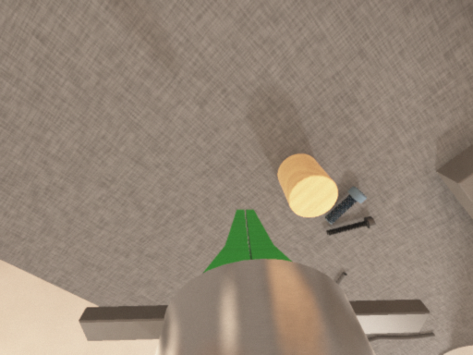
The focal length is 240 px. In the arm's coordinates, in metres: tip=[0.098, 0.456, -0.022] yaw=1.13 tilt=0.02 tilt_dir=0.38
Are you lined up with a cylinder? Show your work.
Cylinder: at (307, 186)
Spot straight below the gripper: (239, 170)
Gap right in the image ≈ 0.046 m
Gap up in the image ≈ 0.007 m (measured in the arm's xy plane; from this camera angle, the point appears below the landing spot)
Image right, in the arm's axes = (cos(yaw), sin(yaw)) = (cos(1.13), sin(1.13)) = (0.427, 0.904)
Image up, in the arm's axes = (-sin(yaw), cos(yaw)) = (-0.904, 0.427)
Move = gap right × image right + gap up × image up = 0.046 × (0.427, 0.904) + 0.007 × (-0.904, 0.427) = (0.013, 0.045) m
New position = tip + move = (0.098, 0.456) + (0.013, 0.045) = (0.111, 0.501) m
Length of the move = √(0.013² + 0.045²) = 0.047 m
Lined up (within 0.02 m)? 0.047 ≥ 0.02, so no
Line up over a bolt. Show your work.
Bolt: at (345, 204)
Spot straight below the gripper: (239, 170)
Gap right in the image ≈ 0.097 m
Gap up in the image ≈ -0.030 m
Image right, in the arm's axes = (cos(yaw), sin(yaw)) = (cos(1.13), sin(1.13)) = (0.427, 0.904)
Image up, in the arm's axes = (-sin(yaw), cos(yaw)) = (-0.904, 0.427)
Move = gap right × image right + gap up × image up = 0.097 × (0.427, 0.904) + (-0.030) × (-0.904, 0.427) = (0.069, 0.075) m
New position = tip + move = (0.098, 0.456) + (0.069, 0.075) = (0.167, 0.531) m
Length of the move = √(0.069² + 0.075²) = 0.102 m
Lined up to begin with (within 0.02 m)? 0.102 ≥ 0.02, so no
